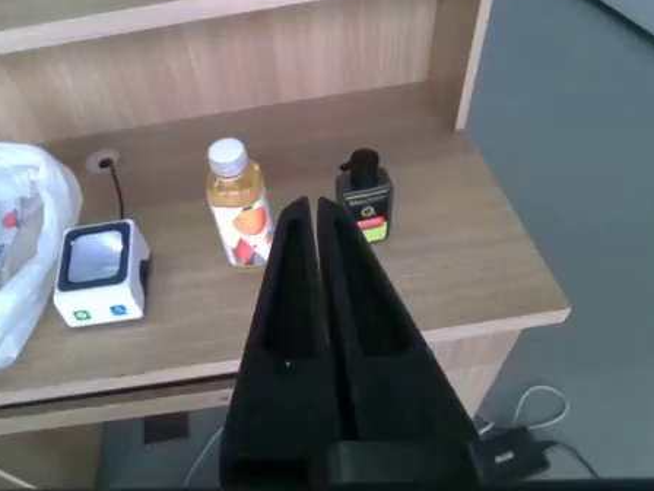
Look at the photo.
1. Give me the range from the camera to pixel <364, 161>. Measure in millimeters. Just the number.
546
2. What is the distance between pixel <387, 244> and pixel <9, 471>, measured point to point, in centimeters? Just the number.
84.3
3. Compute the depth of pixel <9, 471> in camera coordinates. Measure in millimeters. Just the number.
850
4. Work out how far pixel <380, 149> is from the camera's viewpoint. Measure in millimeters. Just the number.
721
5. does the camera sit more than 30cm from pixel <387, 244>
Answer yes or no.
yes
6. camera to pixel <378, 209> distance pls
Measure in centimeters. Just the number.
57.4
